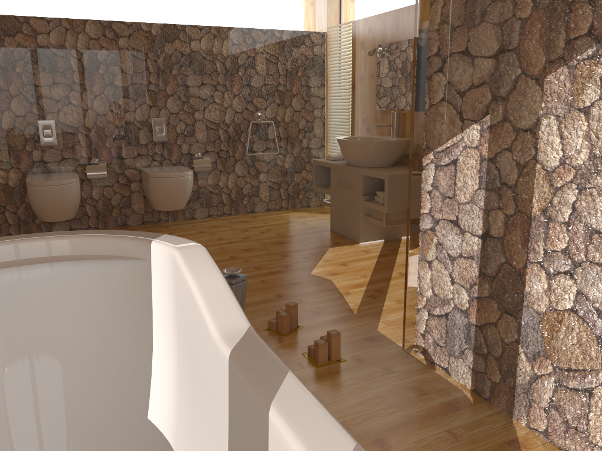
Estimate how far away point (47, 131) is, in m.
4.158
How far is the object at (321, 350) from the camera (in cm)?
218.8
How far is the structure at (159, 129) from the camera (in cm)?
453.0
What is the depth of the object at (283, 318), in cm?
247.8
